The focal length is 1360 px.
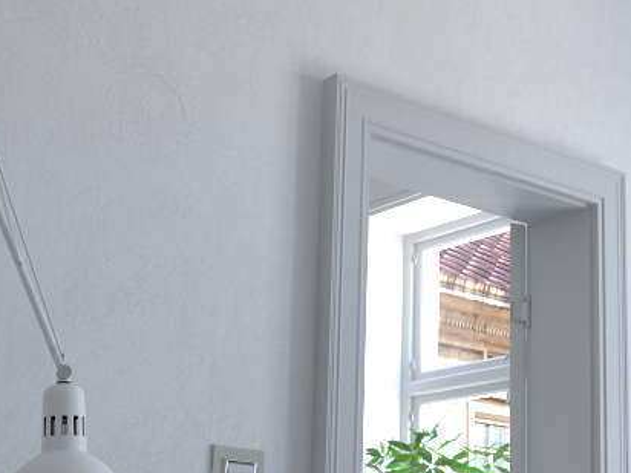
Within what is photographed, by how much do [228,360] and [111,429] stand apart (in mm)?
306

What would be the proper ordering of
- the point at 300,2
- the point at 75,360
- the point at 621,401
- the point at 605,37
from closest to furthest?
the point at 75,360
the point at 300,2
the point at 621,401
the point at 605,37

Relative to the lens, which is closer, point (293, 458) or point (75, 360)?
point (75, 360)

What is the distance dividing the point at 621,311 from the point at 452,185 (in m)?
0.55

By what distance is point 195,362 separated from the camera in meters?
2.67

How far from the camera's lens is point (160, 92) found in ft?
9.04

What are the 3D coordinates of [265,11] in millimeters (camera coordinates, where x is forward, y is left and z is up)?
(2970, 106, 480)

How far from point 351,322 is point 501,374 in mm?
2430

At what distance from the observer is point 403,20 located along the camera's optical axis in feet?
10.6

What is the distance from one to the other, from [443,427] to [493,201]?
2.21m

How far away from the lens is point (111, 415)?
8.31 feet

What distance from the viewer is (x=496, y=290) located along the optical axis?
5.39 meters

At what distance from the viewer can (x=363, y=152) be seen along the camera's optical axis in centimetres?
299

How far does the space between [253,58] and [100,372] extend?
785 millimetres

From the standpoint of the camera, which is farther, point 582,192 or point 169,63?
point 582,192

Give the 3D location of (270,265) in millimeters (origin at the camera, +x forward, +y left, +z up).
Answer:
(2834, 94, -61)

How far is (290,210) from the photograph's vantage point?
2.90 m

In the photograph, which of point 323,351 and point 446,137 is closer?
point 323,351

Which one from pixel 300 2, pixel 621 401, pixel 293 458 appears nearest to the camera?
pixel 293 458

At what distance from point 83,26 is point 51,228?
0.41m

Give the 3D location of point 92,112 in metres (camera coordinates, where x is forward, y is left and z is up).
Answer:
(2.65, 0.43, 0.24)

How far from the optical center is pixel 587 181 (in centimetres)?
345

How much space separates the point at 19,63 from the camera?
101 inches
